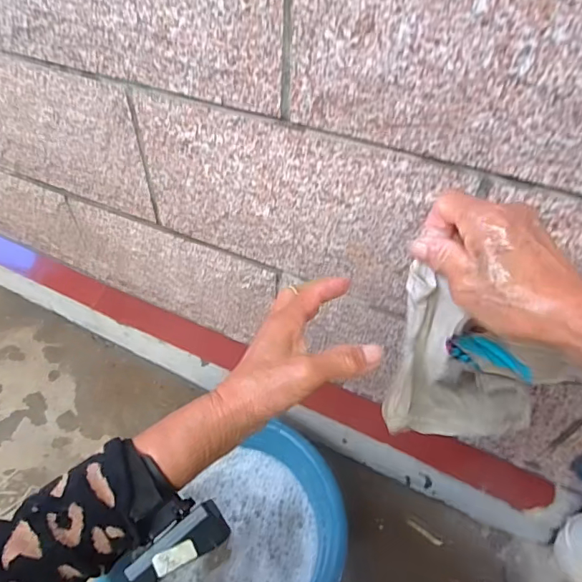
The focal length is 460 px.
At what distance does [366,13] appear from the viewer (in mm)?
389

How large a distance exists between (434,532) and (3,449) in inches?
29.46

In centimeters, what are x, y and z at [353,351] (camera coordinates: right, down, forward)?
(4.2, 4.3, 32.1)

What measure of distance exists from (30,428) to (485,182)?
0.829m

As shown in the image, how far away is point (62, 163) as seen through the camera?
27.44 inches

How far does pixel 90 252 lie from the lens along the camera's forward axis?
2.766ft

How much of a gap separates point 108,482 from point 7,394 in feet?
2.434

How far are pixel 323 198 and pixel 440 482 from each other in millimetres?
468

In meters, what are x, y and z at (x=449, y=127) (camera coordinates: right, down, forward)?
(0.129, -0.134, 0.416)

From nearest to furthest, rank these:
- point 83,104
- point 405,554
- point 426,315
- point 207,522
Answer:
point 207,522 < point 426,315 < point 83,104 < point 405,554

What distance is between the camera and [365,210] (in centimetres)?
50.5

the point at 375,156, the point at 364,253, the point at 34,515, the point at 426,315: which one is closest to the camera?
the point at 34,515

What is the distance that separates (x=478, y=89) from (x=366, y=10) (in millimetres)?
106

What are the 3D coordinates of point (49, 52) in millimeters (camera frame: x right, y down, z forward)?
(-295, -284, 567)

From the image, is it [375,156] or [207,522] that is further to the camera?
[375,156]

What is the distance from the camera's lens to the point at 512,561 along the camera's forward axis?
0.675 m

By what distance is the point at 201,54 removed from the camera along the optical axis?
0.474m

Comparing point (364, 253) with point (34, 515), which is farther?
point (364, 253)

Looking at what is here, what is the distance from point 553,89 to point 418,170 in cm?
11.8

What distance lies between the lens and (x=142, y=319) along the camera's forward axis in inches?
35.77

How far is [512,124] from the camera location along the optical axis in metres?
0.393

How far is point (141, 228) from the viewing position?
0.723 m

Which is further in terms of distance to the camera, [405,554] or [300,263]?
[405,554]
